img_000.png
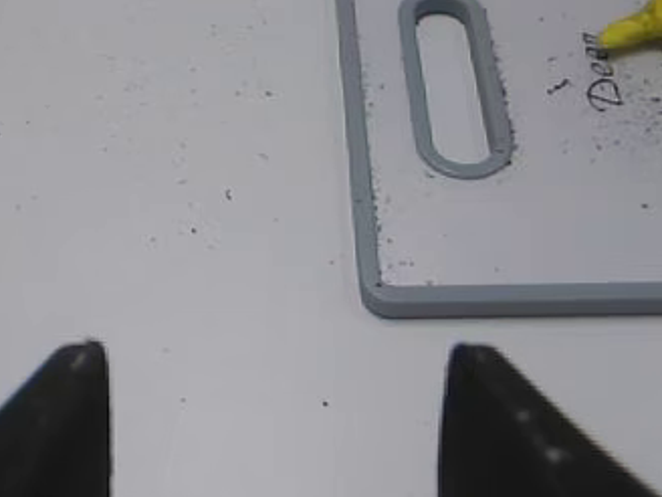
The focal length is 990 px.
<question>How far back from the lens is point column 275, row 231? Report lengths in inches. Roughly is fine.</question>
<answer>Roughly 16in.</answer>
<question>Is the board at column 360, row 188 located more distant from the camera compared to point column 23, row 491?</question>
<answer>Yes</answer>
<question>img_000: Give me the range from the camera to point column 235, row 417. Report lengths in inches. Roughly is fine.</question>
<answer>I'd say 14in.</answer>
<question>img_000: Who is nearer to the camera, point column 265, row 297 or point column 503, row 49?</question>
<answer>Point column 265, row 297 is the nearer one.</answer>
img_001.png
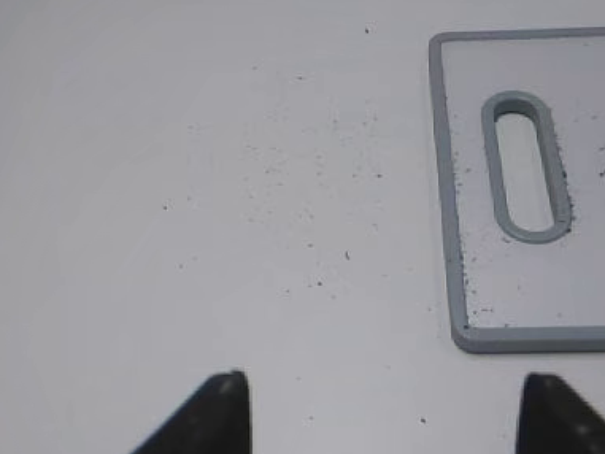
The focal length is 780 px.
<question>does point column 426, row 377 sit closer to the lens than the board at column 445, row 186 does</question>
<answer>Yes</answer>
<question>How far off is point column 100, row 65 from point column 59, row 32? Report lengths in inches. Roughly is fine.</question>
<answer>Around 2in, point to point.</answer>
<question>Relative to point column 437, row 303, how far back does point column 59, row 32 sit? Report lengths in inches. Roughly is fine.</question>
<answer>About 6in further away.</answer>
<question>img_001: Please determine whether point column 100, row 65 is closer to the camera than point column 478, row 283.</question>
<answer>No</answer>
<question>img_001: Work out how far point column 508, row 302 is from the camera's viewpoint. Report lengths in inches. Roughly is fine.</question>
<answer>Around 15in.</answer>
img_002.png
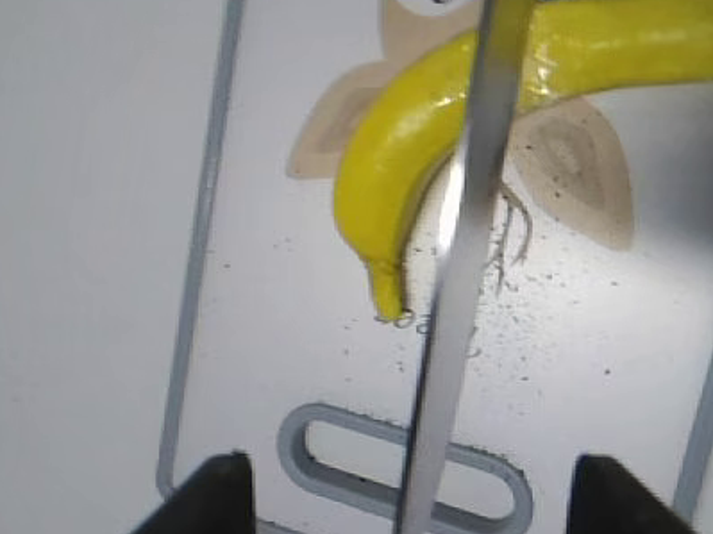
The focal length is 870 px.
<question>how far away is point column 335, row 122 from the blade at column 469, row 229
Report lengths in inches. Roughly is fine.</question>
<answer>Looks like 3in.</answer>
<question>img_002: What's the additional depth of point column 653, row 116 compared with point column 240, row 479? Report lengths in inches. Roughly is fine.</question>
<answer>My estimate is 8in.</answer>
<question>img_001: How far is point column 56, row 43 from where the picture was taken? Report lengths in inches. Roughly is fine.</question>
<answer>I'd say 21in.</answer>
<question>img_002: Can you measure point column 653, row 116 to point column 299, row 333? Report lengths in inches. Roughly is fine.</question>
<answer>Approximately 6in.</answer>
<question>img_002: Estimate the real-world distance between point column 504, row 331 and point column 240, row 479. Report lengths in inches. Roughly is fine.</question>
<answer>Roughly 9in in a straight line.</answer>
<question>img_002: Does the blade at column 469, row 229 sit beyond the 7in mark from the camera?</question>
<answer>Yes</answer>
